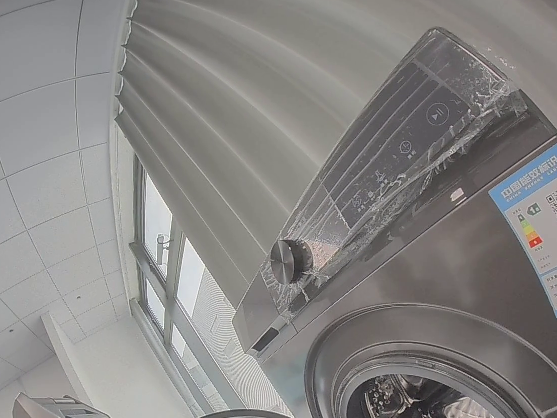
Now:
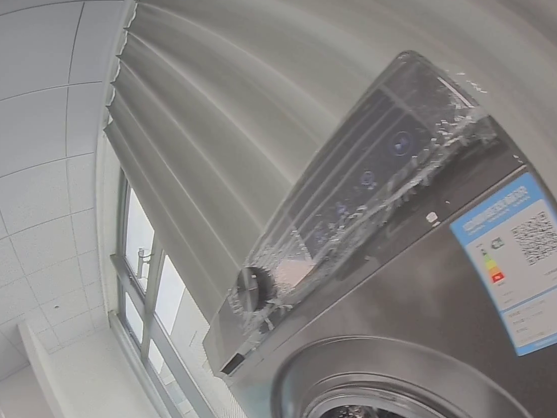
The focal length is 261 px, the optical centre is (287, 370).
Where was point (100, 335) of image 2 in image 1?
[122, 323]
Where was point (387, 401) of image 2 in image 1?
[426, 368]
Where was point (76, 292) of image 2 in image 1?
[97, 282]
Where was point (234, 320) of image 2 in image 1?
[267, 295]
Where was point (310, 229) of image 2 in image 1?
[349, 198]
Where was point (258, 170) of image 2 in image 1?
[278, 148]
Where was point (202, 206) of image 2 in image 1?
[222, 188]
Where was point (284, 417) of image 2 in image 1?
[317, 392]
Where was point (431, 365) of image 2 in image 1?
[470, 331]
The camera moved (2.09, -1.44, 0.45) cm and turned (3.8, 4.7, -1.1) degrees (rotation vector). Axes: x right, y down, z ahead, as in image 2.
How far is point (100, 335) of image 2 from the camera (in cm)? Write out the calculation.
Match in image 1: (122, 323)
Lens distortion: too large to triangulate
Estimated depth ≈ 353.6 cm
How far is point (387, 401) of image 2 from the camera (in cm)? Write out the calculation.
Match in image 1: (426, 368)
Lens distortion: too large to triangulate
Estimated depth ≈ 27.3 cm
